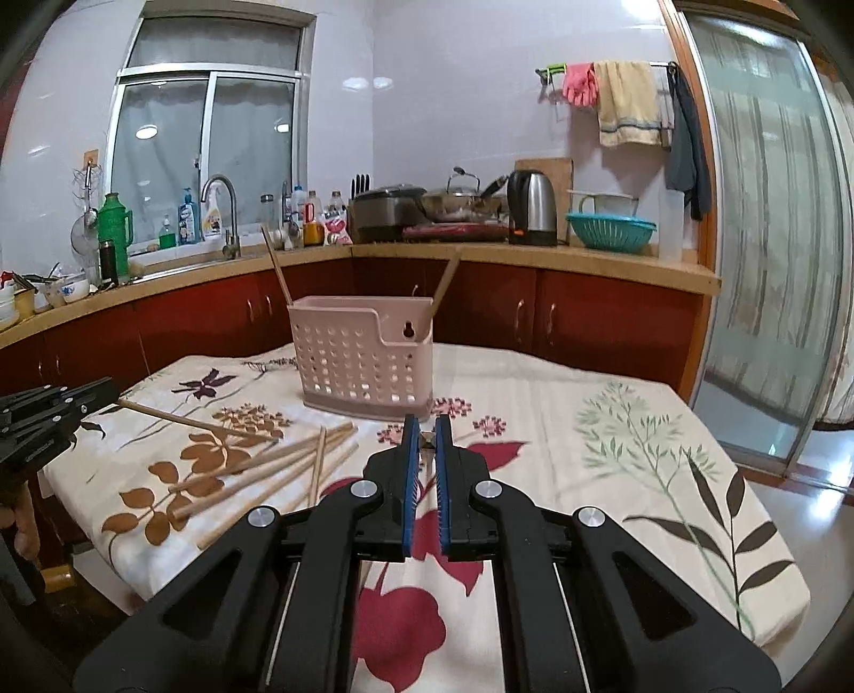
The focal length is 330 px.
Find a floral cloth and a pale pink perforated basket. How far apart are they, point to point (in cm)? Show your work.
Floral cloth: pixel (621, 446), depth ~ 32.7 cm
Pale pink perforated basket: pixel (360, 364), depth ~ 39.4 cm
Gap across the image ~ 32.4 cm
Depth gap = 39.4 - 32.7 = 6.7 cm
Straight-line distance = sqrt(gap across the image**2 + depth gap**2) = sqrt(32.4**2 + 6.7**2) = 33.1 cm
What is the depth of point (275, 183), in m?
1.518
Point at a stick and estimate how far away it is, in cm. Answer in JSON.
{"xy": [307, 443], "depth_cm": 35.9}
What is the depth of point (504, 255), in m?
0.747
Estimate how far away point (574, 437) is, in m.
0.356
